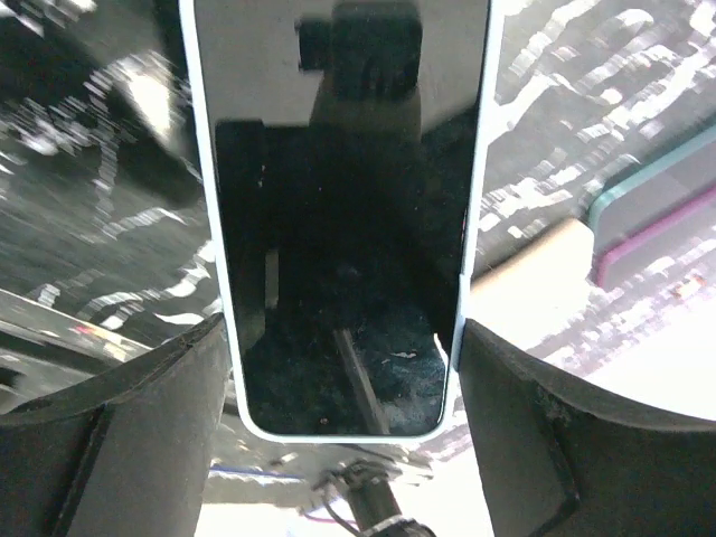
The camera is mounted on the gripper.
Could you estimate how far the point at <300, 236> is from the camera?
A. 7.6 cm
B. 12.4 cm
B
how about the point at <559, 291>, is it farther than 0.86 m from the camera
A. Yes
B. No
B
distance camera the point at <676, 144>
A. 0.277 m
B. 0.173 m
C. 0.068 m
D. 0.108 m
A
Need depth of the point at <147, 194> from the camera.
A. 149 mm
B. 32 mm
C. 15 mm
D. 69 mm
A
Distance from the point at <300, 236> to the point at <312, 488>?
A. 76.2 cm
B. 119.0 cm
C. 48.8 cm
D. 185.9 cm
C
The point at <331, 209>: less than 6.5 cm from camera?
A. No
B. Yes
A
